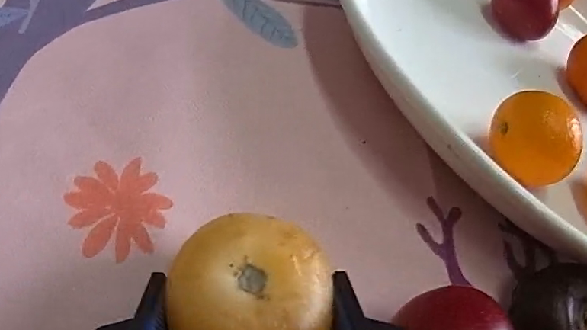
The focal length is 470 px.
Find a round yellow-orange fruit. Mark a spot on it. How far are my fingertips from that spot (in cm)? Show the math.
Where the fingertips would meet: at (246, 294), depth ~ 13.1 cm
Round yellow-orange fruit: at (251, 318), depth ~ 9.8 cm
Ahead = object depth - fingertip depth = 9.8 - 13.1 = -3.3 cm
Right of the fingertips ~ 0.1 cm
Down from the fingertips ~ -0.3 cm
Total distance = sqrt(ahead**2 + right**2 + down**2) = sqrt((-3.3)**2 + 0.1**2 + (-0.3)**2) = 3.3 cm
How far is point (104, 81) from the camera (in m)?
0.16
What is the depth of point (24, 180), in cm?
13.7
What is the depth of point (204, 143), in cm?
15.6
